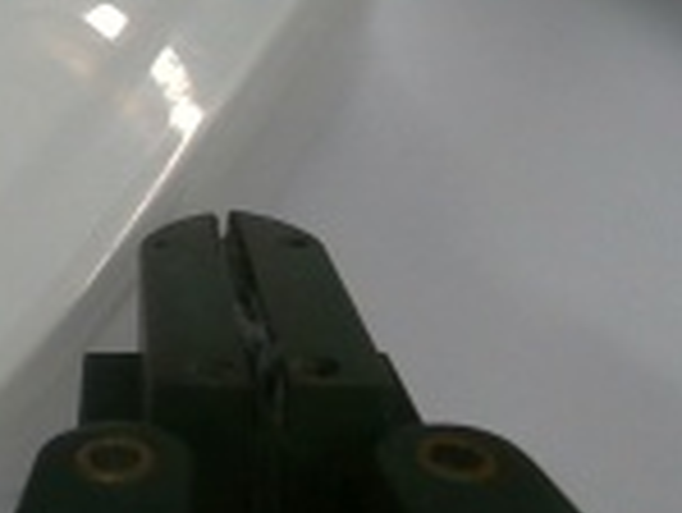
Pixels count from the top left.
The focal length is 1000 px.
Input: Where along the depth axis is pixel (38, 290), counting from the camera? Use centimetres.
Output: ~15.9 cm.
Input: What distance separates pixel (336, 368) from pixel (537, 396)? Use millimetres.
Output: ~82 mm.
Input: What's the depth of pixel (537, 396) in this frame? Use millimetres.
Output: ~160 mm.
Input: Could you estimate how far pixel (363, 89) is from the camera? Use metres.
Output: ~0.174 m.
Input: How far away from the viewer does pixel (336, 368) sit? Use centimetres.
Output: ~8.4 cm.
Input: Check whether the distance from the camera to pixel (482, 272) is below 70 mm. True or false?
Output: False.
